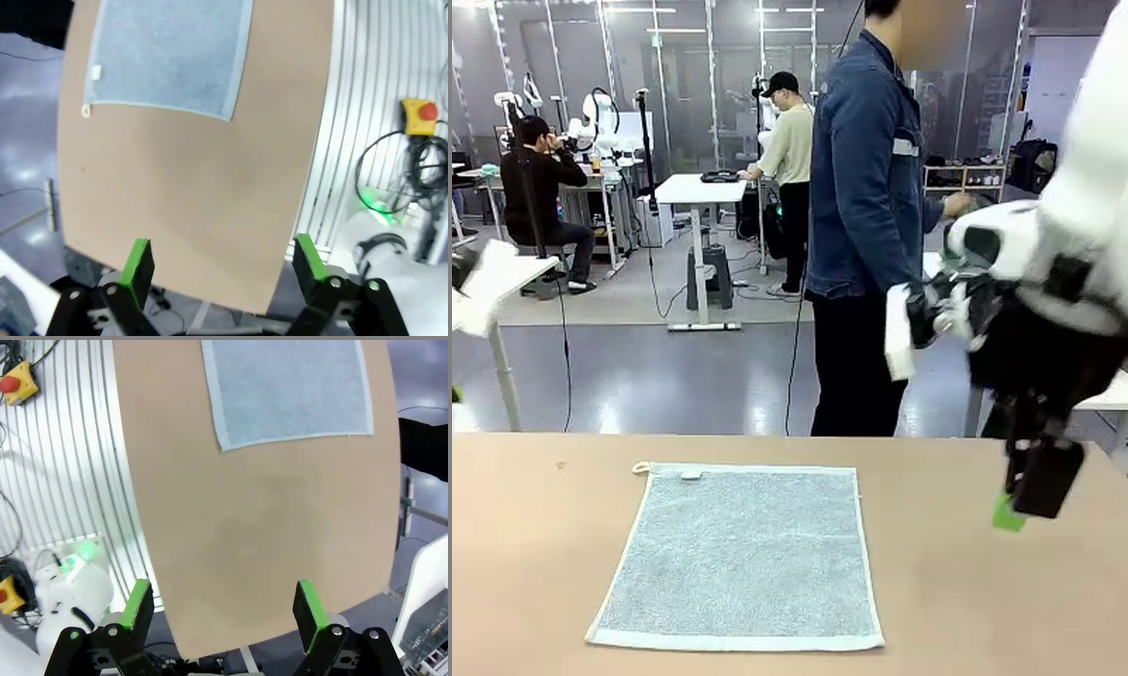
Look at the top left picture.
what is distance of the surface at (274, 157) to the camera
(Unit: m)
0.447 m
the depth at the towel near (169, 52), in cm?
44.4 cm
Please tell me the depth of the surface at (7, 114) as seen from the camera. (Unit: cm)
179.3 cm
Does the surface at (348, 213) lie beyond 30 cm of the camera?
Yep
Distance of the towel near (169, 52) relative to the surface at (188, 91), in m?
0.089 m
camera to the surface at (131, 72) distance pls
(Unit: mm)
471 mm
